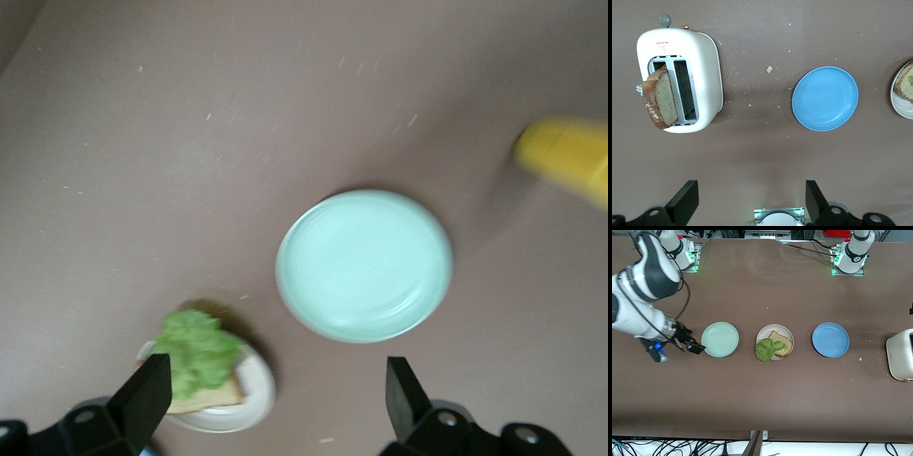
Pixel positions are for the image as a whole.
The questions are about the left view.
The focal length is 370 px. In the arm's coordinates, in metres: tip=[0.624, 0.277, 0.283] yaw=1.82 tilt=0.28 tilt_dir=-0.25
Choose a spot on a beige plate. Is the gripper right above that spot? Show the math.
Beige plate: at (258, 399)
Going straight down, the gripper lands at: (326, 201)
Error right in the picture ≈ -0.098 m
Error up in the picture ≈ -0.315 m
Picture right, in the arm's axes = (cos(yaw), sin(yaw)) = (cos(1.82), sin(1.82)) = (-0.247, 0.969)
Picture up, in the arm's axes = (-sin(yaw), cos(yaw)) = (-0.969, -0.247)
Move = error right × picture right + error up × picture up = -0.098 × (-0.247, 0.969) + (-0.315) × (-0.969, -0.247) = (0.329, -0.017) m
Target = tip + move = (0.624, 0.277) + (0.329, -0.017) = (0.953, 0.260) m
Length of the move = √(0.329² + (-0.017)²) = 0.329 m
Lined up (within 0.02 m)? 0.329 ≥ 0.02, so no
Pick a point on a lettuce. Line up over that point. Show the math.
Lettuce: at (195, 350)
Going straight down, the gripper lands at: (326, 201)
Error right in the picture ≈ -0.174 m
Error up in the picture ≈ -0.212 m
Picture right, in the arm's axes = (cos(yaw), sin(yaw)) = (cos(1.82), sin(1.82)) = (-0.247, 0.969)
Picture up, in the arm's axes = (-sin(yaw), cos(yaw)) = (-0.969, -0.247)
Move = error right × picture right + error up × picture up = -0.174 × (-0.247, 0.969) + (-0.212) × (-0.969, -0.247) = (0.248, -0.116) m
Target = tip + move = (0.624, 0.277) + (0.248, -0.116) = (0.872, 0.161) m
Length of the move = √(0.248² + (-0.116)²) = 0.274 m
Lined up to begin with (within 0.02 m)? 0.274 ≥ 0.02, so no
